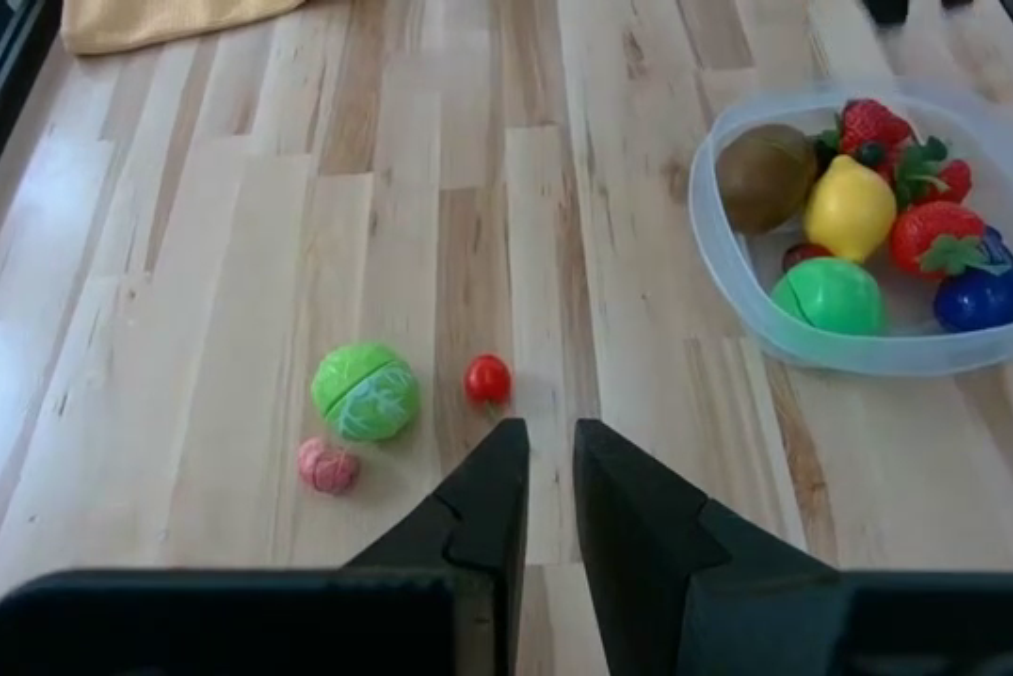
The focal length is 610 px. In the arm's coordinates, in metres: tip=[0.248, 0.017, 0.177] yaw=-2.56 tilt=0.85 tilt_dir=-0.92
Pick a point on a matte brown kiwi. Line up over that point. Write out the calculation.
Matte brown kiwi: at (765, 170)
Going straight down, the gripper lands at: (563, 585)
Error right in the picture ≈ 0.114 m
Error up in the picture ≈ 0.193 m
Picture right, in the arm's axes = (cos(yaw), sin(yaw)) = (cos(-2.56), sin(-2.56)) = (-0.836, -0.549)
Picture up, in the arm's axes = (-sin(yaw), cos(yaw)) = (0.549, -0.836)
Move = error right × picture right + error up × picture up = 0.114 × (-0.836, -0.549) + 0.193 × (0.549, -0.836) = (0.011, -0.224) m
Target = tip + move = (0.248, 0.017) + (0.011, -0.224) = (0.259, -0.207) m
Length of the move = √(0.011² + (-0.224)²) = 0.224 m
Lined up before the move (within 0.02 m)? 0.224 ≥ 0.02, so no
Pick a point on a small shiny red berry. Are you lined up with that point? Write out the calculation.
Small shiny red berry: at (486, 379)
Going straight down, the gripper lands at: (563, 585)
Error right in the picture ≈ -0.033 m
Error up in the picture ≈ 0.094 m
Picture right, in the arm's axes = (cos(yaw), sin(yaw)) = (cos(-2.56), sin(-2.56)) = (-0.836, -0.549)
Picture up, in the arm's axes = (-sin(yaw), cos(yaw)) = (0.549, -0.836)
Move = error right × picture right + error up × picture up = -0.033 × (-0.836, -0.549) + 0.094 × (0.549, -0.836) = (0.079, -0.060) m
Target = tip + move = (0.248, 0.017) + (0.079, -0.060) = (0.327, -0.043) m
Length of the move = √(0.079² + (-0.060)²) = 0.099 m
Lined up (within 0.02 m)? 0.099 ≥ 0.02, so no
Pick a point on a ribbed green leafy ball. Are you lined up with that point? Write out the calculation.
Ribbed green leafy ball: at (362, 392)
Going straight down, the gripper lands at: (563, 585)
Error right in the picture ≈ -0.088 m
Error up in the picture ≈ 0.079 m
Picture right, in the arm's axes = (cos(yaw), sin(yaw)) = (cos(-2.56), sin(-2.56)) = (-0.836, -0.549)
Picture up, in the arm's axes = (-sin(yaw), cos(yaw)) = (0.549, -0.836)
Move = error right × picture right + error up × picture up = -0.088 × (-0.836, -0.549) + 0.079 × (0.549, -0.836) = (0.117, -0.018) m
Target = tip + move = (0.248, 0.017) + (0.117, -0.018) = (0.365, -0.001) m
Length of the move = √(0.117² + (-0.018)²) = 0.118 m
Lined up (within 0.02 m)? 0.118 ≥ 0.02, so no
